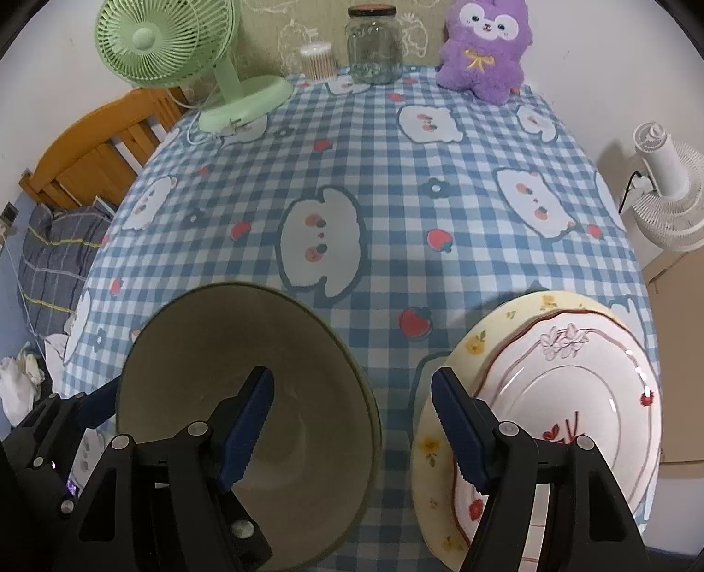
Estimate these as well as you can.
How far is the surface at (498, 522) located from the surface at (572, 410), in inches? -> 6.2 in
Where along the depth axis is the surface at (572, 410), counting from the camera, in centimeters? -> 13.6 cm
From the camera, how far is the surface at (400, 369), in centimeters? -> 19.0 cm
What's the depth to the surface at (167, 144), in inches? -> 14.8 in
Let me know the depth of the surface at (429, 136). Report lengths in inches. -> 11.8 in
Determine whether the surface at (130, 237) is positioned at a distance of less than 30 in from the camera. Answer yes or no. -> Yes
